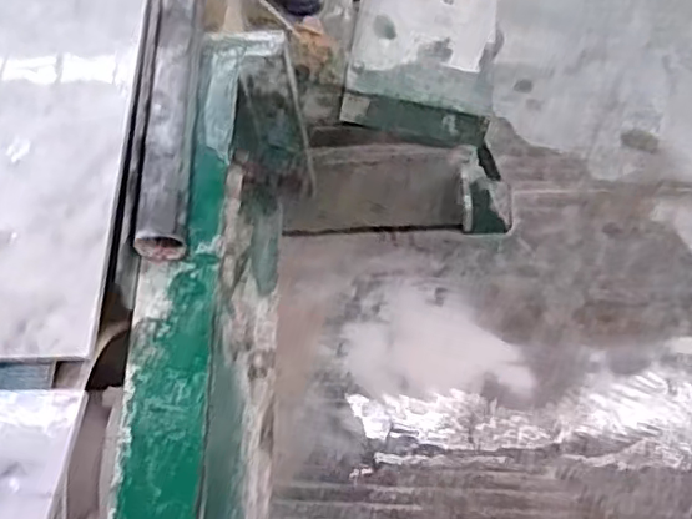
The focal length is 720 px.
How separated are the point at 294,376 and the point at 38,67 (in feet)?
2.472

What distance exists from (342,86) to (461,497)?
2.188 feet

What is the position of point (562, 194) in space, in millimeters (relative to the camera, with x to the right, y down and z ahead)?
(429, -126, 1416)

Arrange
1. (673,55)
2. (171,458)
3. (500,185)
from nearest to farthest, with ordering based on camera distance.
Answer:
1. (171,458)
2. (500,185)
3. (673,55)

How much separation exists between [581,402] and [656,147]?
1.882ft

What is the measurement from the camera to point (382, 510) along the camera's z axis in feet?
3.751

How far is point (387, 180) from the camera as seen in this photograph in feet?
4.015

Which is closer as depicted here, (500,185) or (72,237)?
(72,237)

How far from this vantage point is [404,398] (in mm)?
1232

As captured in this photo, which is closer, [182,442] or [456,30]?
[182,442]

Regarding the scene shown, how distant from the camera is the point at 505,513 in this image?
1126 millimetres

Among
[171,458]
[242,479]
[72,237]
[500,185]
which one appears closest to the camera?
[171,458]

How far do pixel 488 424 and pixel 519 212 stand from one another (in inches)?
16.91

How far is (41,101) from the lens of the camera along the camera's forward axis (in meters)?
0.608

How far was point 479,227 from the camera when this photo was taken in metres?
1.375

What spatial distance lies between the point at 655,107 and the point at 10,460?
4.651 ft

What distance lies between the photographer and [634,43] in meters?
1.589

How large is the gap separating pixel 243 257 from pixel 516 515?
2.215 feet

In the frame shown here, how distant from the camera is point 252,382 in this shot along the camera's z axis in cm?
66.6

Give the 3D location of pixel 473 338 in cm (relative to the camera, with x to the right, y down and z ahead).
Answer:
(23.1, 14.4, 128.7)

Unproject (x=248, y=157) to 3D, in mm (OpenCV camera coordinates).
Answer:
(-96, -100, 744)

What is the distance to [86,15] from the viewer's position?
0.655 m

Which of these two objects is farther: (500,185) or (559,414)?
(500,185)
